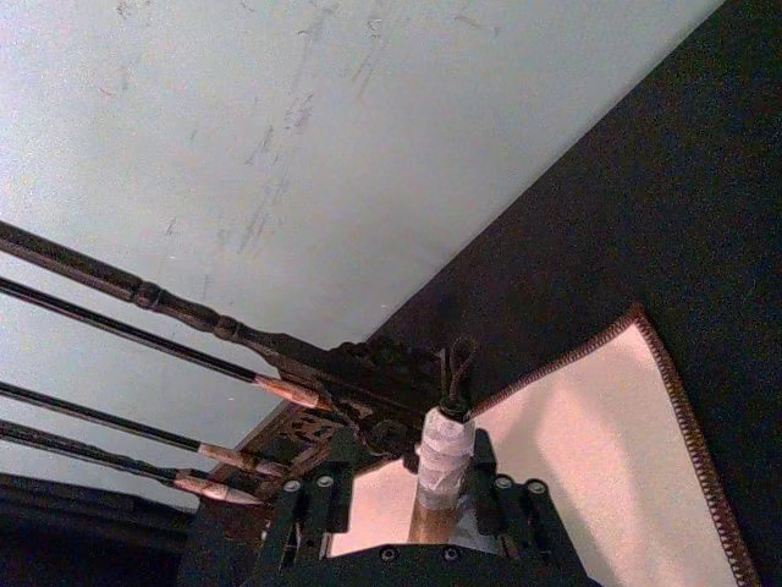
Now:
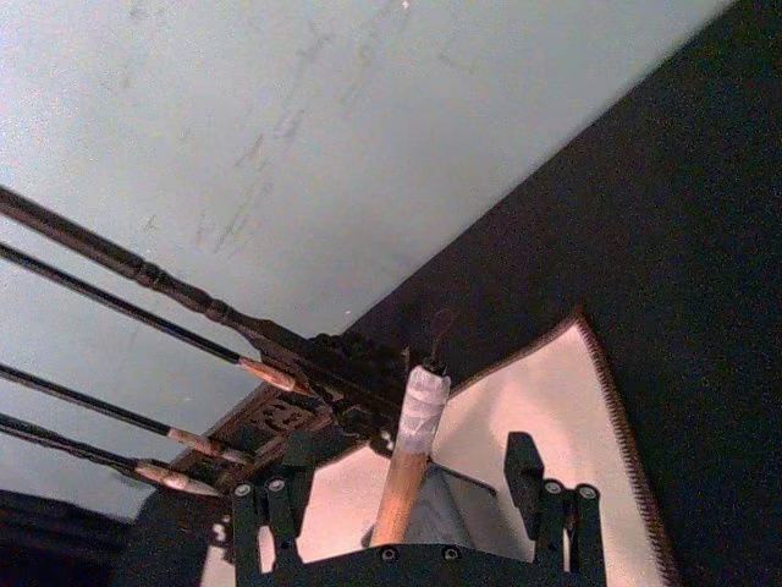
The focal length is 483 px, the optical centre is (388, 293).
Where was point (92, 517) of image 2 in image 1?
[157, 509]
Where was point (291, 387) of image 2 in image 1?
[314, 403]
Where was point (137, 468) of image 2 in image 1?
[176, 481]
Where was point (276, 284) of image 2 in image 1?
[305, 282]
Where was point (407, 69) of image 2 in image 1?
[422, 36]
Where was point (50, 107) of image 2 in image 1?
[55, 118]
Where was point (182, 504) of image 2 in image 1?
[226, 512]
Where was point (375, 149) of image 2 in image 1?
[395, 131]
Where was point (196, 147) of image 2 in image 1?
[205, 146]
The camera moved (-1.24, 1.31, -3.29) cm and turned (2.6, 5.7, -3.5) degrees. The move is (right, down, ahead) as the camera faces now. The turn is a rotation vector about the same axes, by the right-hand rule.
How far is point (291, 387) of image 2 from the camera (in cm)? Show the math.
In image 1: (314, 403)
Lens distortion: small
Corrected for the turn = (314, 403) rotated by (-2.6, -5.7, 3.5) degrees = (255, 423)
Disparity in x = 255 - 291 = -36 px
Pixels from centre = 255 - 388 = -133 px
Depth = (focal length * move right - pixels from centre * move ahead) / disparity = (483 * (-1.24) - (-133) * (-3.29)) / (-36) = (-598.92 - 437.57) / (-36) = -1036.49 / (-36) = 28.8 cm
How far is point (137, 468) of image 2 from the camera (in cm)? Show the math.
In image 1: (176, 481)
Lens distortion: small
Corrected for the turn = (176, 481) rotated by (-2.6, -5.7, 3.5) degrees = (98, 502)
Disparity in x = 98 - 137 = -39 px
Pixels from centre = 98 - 388 = -290 px
Depth = (focal length * move right - pixels from centre * move ahead) / disparity = (483 * (-1.24) - (-290) * (-3.29)) / (-39) = (-598.92 - 954.1) / (-39) = -1553.02 / (-39) = 39.8 cm
